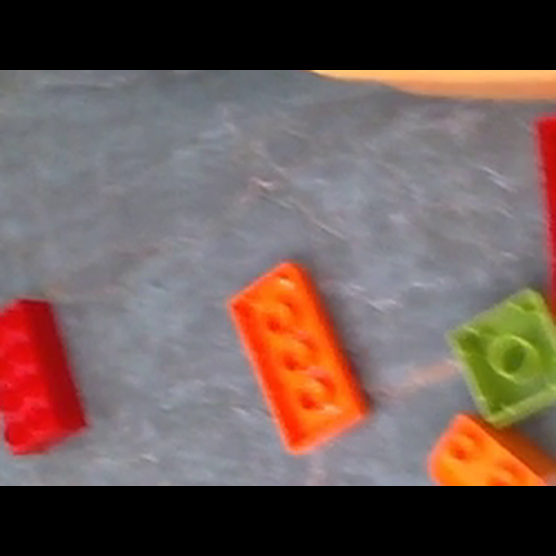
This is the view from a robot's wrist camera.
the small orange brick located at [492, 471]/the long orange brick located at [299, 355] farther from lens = The long orange brick
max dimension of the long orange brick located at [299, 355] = 7 cm
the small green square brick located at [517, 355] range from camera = 27 cm
